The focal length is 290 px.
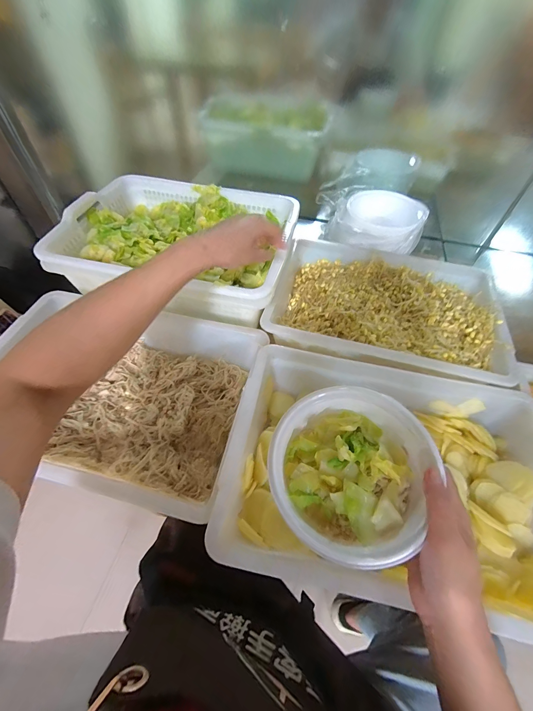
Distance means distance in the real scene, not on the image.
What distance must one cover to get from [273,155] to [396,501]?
101.3 centimetres

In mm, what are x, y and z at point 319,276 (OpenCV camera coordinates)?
(110, -165, 607)

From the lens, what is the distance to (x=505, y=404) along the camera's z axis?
416 millimetres

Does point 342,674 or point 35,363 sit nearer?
point 35,363

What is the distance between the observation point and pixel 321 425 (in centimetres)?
32.7

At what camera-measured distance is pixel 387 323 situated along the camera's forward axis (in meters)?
0.51

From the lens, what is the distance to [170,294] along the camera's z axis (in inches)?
12.46

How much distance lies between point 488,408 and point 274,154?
920 mm

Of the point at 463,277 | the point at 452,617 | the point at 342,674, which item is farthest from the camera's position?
the point at 463,277

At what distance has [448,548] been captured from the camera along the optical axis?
231 mm

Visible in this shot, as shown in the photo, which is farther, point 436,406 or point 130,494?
point 436,406

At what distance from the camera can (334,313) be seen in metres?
0.54

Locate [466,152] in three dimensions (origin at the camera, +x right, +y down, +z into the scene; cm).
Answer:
(69.8, -70.9, 101.2)

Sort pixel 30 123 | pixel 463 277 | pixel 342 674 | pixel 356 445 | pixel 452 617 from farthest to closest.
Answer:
pixel 30 123
pixel 463 277
pixel 342 674
pixel 356 445
pixel 452 617

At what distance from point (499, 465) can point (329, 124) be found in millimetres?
966

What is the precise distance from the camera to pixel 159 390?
1.505 feet

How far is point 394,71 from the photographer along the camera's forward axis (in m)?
1.23

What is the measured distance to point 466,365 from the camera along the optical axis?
45.0 cm

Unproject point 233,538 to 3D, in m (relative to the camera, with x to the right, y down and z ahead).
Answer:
(-0.036, 0.197, 0.312)

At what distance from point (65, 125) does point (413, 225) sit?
245.5cm

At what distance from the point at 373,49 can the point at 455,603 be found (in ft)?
5.67

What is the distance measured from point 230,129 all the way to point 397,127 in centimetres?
67.3

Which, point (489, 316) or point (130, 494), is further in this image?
point (489, 316)
